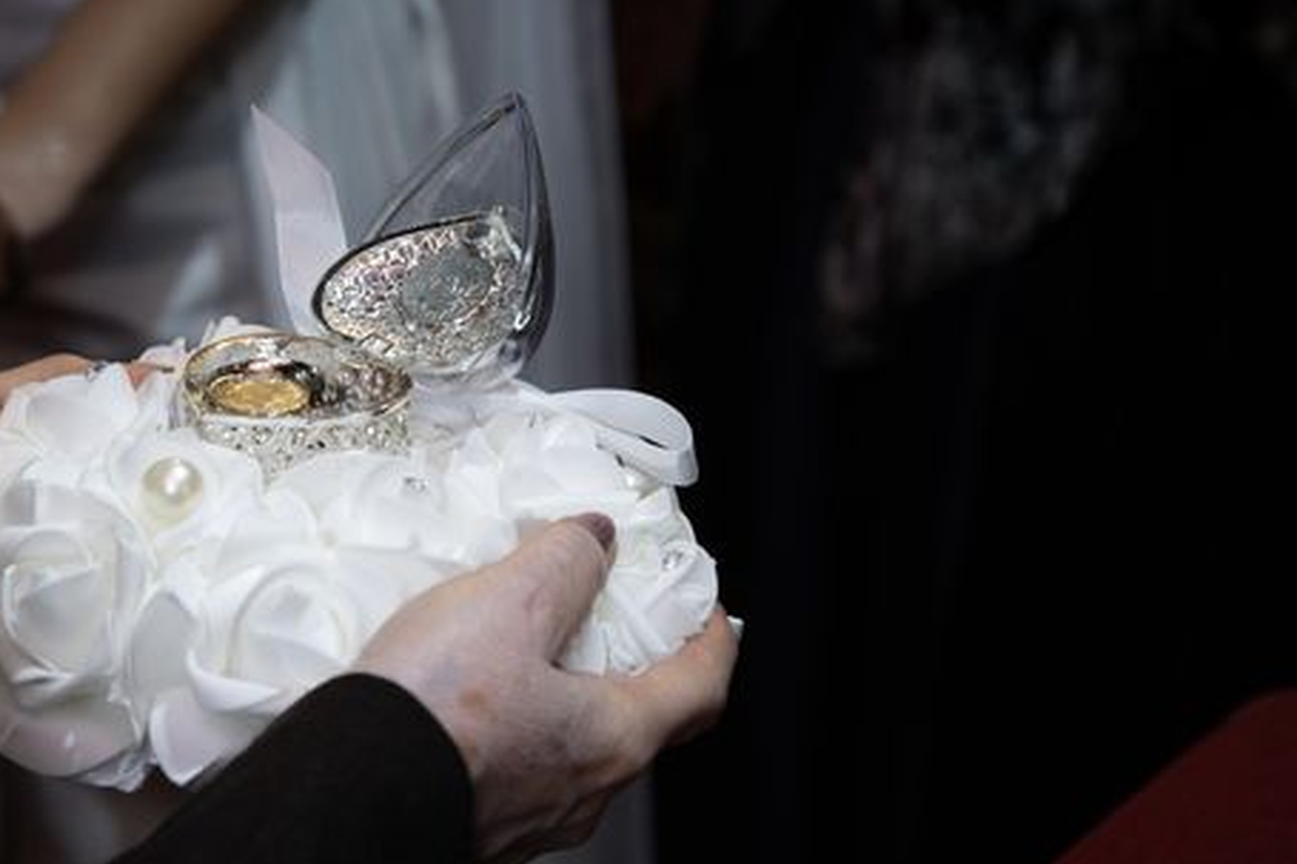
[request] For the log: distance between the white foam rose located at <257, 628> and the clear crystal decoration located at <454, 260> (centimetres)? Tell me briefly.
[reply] About 13.4 centimeters, straight-line.
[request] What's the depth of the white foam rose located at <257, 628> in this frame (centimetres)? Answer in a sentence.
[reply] The camera is 61.8 centimeters from the white foam rose located at <257, 628>.
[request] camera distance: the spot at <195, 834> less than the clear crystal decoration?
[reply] yep
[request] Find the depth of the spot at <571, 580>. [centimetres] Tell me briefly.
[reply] Around 62.8 centimeters.
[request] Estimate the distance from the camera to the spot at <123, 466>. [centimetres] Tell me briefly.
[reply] 65.0 centimeters from the camera.
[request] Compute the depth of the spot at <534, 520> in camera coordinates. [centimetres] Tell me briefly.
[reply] Somewhere near 65.3 centimeters.
